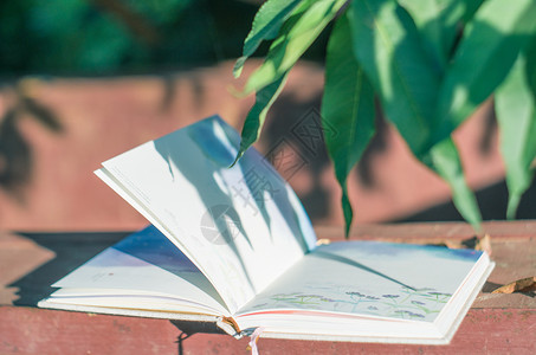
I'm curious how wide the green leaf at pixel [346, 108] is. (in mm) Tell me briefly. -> Something like 30mm.
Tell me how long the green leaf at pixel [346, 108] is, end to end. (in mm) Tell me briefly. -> Best guess, 122mm.
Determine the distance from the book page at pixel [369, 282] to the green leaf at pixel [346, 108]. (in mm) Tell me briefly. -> That's roughly 122mm.
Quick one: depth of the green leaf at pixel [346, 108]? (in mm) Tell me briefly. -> About 522mm from the camera.
